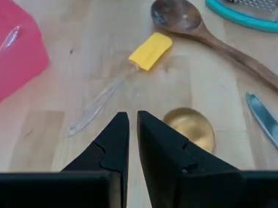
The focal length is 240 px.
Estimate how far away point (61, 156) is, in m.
0.240
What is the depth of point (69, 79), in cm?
29.8
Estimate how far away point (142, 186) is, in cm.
20.9
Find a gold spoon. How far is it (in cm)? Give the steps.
Location: (190, 130)
Opposite edges: (172, 110), (214, 140)
Apparent size = sqrt((214 - 172)^2 + (140 - 110)^2) = 52 px
True size ≈ 4.4 cm
Depth = focal length * true size / apparent size = 240 * 4.4 / 52 = 20.3 cm
